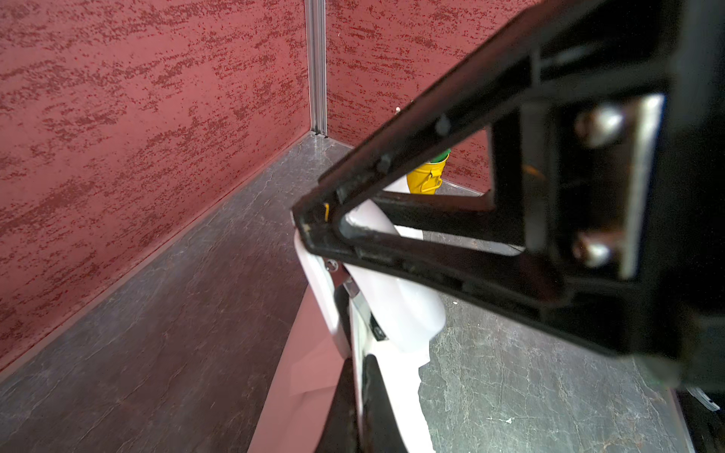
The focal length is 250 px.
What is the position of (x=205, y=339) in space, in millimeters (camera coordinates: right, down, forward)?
(-194, 135, 320)

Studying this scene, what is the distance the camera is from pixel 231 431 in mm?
266

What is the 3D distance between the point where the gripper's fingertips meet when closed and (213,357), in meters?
0.295

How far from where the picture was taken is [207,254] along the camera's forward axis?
401 mm

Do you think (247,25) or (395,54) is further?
(395,54)

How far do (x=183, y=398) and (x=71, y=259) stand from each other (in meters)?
0.217

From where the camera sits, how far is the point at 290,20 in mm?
506

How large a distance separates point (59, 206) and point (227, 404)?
0.281 m

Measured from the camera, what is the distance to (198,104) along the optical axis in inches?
15.27

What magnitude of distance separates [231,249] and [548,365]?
0.484 metres

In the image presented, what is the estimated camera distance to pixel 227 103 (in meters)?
0.436

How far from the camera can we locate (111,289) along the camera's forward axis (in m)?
0.350

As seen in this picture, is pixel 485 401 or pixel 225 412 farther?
pixel 485 401

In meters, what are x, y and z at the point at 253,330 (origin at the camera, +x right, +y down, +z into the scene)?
(-0.139, 0.129, 0.333)

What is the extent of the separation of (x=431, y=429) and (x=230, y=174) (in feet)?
1.643

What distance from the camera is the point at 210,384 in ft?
0.954

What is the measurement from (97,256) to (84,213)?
0.062 meters

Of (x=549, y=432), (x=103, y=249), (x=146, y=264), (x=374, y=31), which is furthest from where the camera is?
(x=374, y=31)

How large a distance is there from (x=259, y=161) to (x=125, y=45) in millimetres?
284

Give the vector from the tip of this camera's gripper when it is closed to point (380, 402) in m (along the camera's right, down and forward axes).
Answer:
(0.006, -0.004, -0.024)

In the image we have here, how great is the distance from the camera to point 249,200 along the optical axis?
487mm

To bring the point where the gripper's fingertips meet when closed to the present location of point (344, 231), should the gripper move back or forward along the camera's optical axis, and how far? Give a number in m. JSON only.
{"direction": "back", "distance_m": 0.026}

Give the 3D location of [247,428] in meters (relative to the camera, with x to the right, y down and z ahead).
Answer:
(-0.119, 0.201, 0.269)

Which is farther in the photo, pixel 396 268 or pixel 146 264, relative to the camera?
pixel 146 264

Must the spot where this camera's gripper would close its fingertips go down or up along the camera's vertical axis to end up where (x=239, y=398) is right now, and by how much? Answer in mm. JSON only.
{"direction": "down", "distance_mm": 131}

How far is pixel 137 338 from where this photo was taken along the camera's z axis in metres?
0.314

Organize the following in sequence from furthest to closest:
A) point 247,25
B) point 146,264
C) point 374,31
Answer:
point 374,31 → point 247,25 → point 146,264
